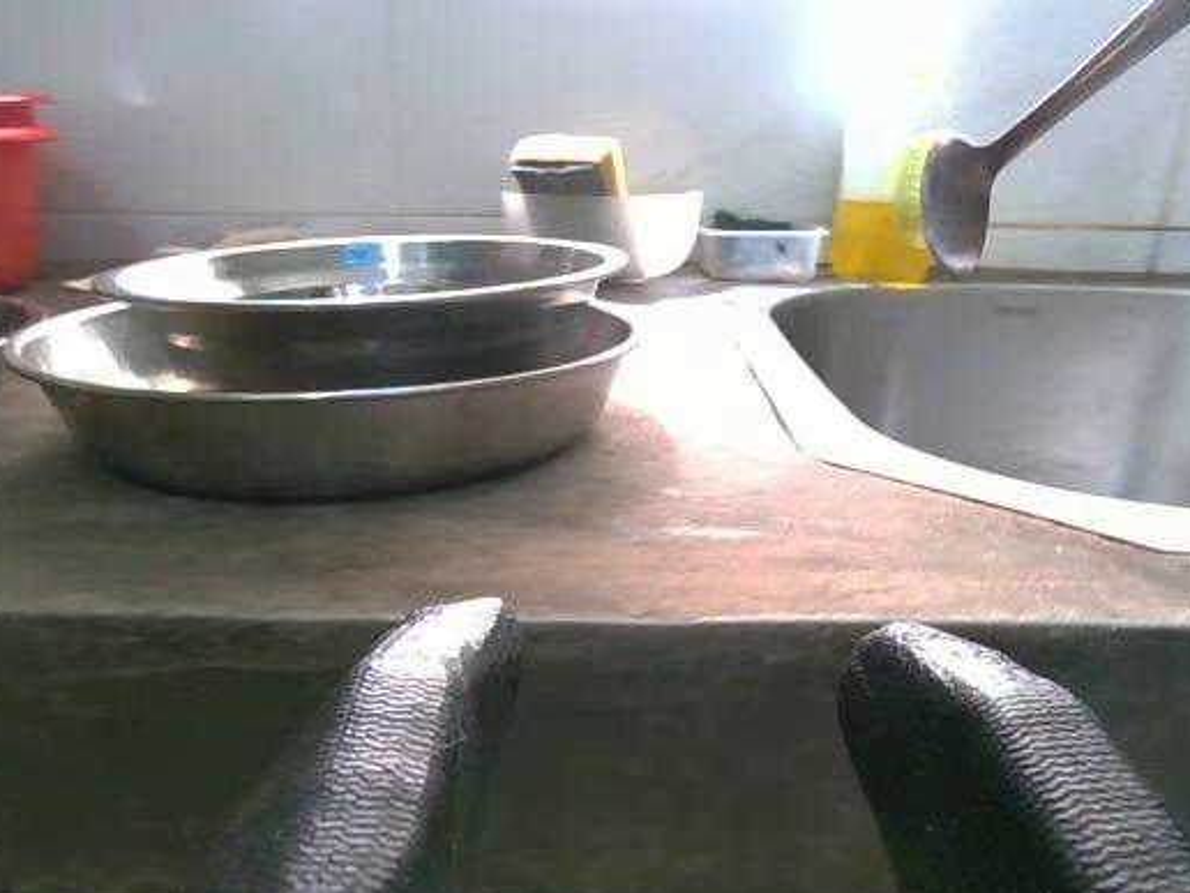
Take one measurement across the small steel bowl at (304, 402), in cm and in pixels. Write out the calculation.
Actual size ≈ 15.0 cm
Opposite edges: (51, 402), (603, 402)
Apparent size = 603 - 51 = 552 px
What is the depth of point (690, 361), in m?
0.414
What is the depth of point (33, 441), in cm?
29.6
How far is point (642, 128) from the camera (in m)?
0.681
